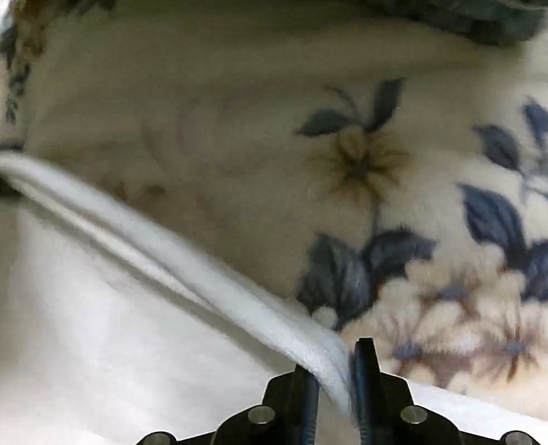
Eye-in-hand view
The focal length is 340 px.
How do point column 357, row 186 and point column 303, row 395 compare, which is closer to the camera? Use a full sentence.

Looking at point column 357, row 186 and point column 303, row 395, the camera sits closer to point column 303, row 395.

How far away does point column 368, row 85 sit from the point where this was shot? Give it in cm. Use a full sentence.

From where the picture was taken, point column 368, row 85 is about 11 cm away.

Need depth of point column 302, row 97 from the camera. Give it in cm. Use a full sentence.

The camera sees point column 302, row 97 at a depth of 12 cm.

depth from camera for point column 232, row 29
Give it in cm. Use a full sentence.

Along the camera's viewing axis, point column 232, row 29 is 13 cm out.

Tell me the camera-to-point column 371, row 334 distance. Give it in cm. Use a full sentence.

The camera is separated from point column 371, row 334 by 12 cm.

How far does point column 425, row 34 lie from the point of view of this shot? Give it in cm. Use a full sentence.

The camera sees point column 425, row 34 at a depth of 11 cm.

